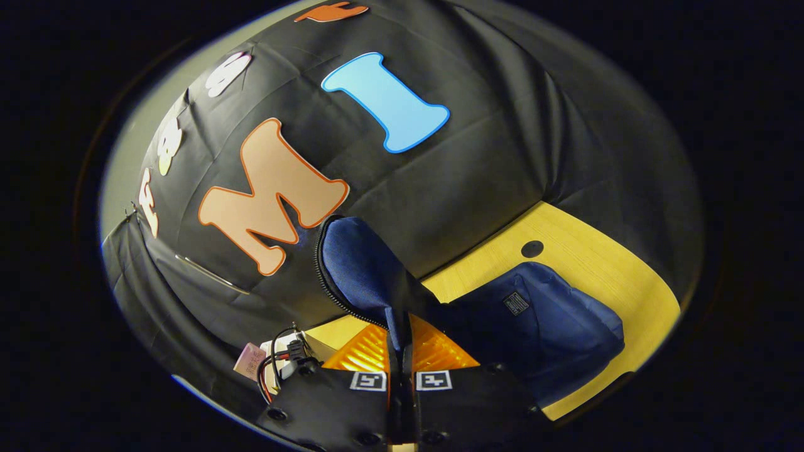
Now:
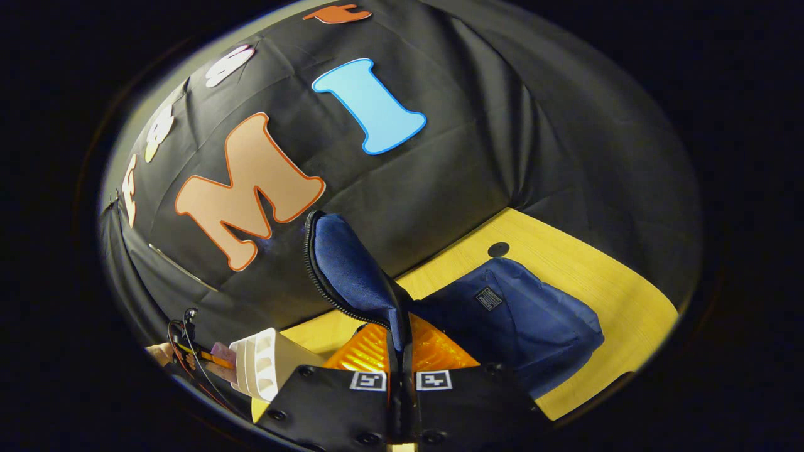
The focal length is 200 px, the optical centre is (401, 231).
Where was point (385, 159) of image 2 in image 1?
[410, 156]
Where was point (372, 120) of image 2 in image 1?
[391, 117]
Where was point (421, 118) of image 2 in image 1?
[443, 111]
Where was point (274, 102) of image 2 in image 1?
[284, 106]
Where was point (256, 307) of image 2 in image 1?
[288, 307]
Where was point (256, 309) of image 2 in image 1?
[288, 309]
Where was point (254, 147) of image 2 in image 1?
[271, 154]
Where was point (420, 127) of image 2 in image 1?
[444, 121]
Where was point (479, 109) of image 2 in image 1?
[504, 98]
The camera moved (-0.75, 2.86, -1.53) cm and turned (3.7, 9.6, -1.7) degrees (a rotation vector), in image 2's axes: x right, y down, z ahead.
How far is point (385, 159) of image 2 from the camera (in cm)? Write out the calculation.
Same point in image 1: (410, 156)
Lens distortion: too large to triangulate
Depth ~ 38.4 cm
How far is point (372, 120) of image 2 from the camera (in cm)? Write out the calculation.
Same point in image 1: (391, 117)
Lens distortion: too large to triangulate
Depth ~ 34.8 cm
